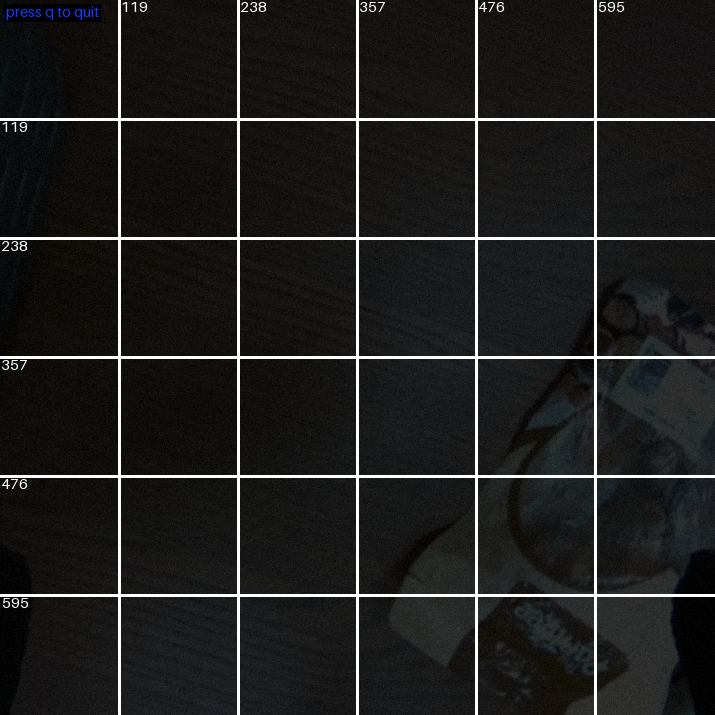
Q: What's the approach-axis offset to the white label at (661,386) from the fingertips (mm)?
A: 230mm.
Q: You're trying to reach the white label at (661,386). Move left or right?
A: Right.
